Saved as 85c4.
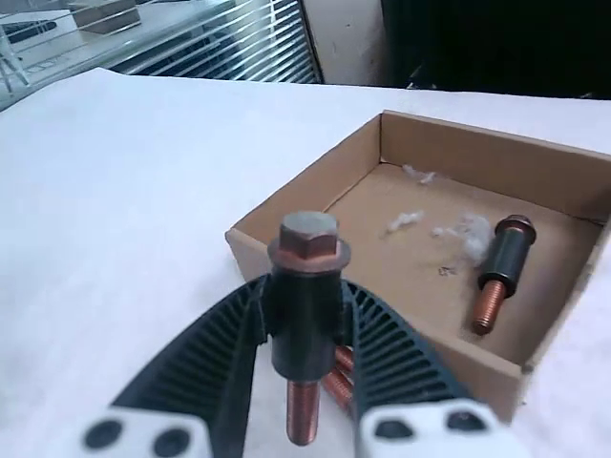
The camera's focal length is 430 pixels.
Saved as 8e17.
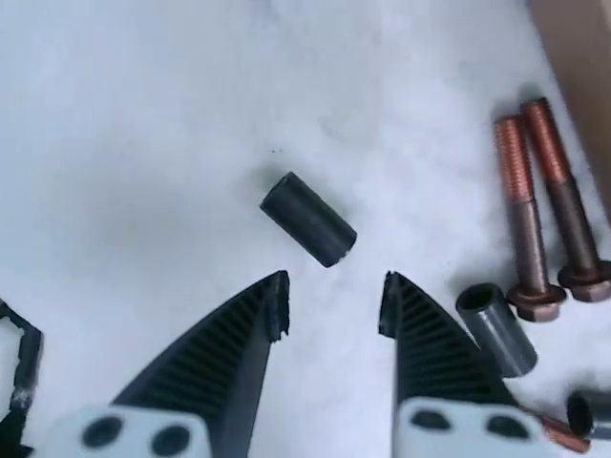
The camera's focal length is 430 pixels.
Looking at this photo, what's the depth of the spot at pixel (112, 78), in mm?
From the viewpoint of this photo, the spot at pixel (112, 78) is 150mm away.
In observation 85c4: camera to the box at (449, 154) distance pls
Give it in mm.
The estimated depth of the box at (449, 154) from the camera is 289mm.
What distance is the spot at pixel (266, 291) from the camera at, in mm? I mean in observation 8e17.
The spot at pixel (266, 291) has a depth from the camera of 120mm.
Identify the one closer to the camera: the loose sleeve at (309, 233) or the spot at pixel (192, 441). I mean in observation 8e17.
Depth-wise, of the loose sleeve at (309, 233) and the spot at pixel (192, 441), the nearer is the spot at pixel (192, 441).
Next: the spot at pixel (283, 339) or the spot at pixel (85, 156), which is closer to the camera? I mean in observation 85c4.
When the spot at pixel (283, 339) and the spot at pixel (85, 156) are compared by distance to the camera, the closer is the spot at pixel (283, 339).
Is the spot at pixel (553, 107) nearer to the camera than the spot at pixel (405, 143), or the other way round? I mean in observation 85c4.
Of the spot at pixel (405, 143) and the spot at pixel (553, 107), the camera is closer to the spot at pixel (405, 143).
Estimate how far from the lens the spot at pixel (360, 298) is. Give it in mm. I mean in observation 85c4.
The range from the camera to the spot at pixel (360, 298) is 114mm.
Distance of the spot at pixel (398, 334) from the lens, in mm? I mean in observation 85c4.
The spot at pixel (398, 334) lies at roughly 100mm from the camera.
